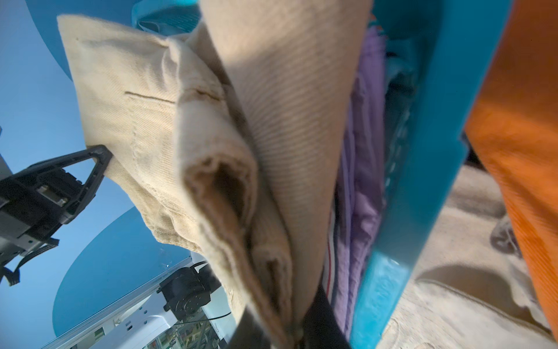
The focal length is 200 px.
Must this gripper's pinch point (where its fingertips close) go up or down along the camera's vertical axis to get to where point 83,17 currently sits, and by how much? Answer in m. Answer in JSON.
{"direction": "up", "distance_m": 0.159}

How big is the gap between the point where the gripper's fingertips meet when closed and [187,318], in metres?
0.526

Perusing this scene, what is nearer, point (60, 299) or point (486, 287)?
point (486, 287)

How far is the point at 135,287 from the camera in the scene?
695 mm

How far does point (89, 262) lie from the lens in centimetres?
58.2

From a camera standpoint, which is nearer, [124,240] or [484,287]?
[484,287]

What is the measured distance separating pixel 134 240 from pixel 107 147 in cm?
56.1

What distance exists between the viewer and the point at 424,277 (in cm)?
16.4

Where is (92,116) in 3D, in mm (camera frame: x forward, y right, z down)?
(205, -195, -53)

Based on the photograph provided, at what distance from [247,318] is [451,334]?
7.75 inches

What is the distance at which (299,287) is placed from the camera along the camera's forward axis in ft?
0.211

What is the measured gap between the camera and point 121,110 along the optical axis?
0.178 m

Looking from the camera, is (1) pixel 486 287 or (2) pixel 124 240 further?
(2) pixel 124 240

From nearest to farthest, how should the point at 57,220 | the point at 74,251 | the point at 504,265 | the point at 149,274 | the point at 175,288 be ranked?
the point at 504,265
the point at 57,220
the point at 175,288
the point at 74,251
the point at 149,274

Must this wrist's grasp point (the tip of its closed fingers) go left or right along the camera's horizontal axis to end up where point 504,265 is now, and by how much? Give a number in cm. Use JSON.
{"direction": "right", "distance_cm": 14.0}

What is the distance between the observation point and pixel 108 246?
1.981ft

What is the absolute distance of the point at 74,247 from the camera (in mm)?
546

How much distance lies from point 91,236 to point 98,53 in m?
0.632

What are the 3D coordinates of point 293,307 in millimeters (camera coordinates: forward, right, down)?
(64, 5, 42)

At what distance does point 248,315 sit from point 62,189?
0.277m

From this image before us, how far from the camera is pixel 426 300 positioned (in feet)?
0.544

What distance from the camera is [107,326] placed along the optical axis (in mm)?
638

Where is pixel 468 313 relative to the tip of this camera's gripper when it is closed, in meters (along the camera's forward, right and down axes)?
(0.049, 0.135, 0.047)

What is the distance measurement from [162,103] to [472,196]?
220mm

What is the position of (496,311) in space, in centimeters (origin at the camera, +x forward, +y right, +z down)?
(13.1, 14.7, 8.9)

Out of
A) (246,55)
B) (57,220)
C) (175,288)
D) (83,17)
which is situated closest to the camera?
(246,55)

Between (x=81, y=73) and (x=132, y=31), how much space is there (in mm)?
84
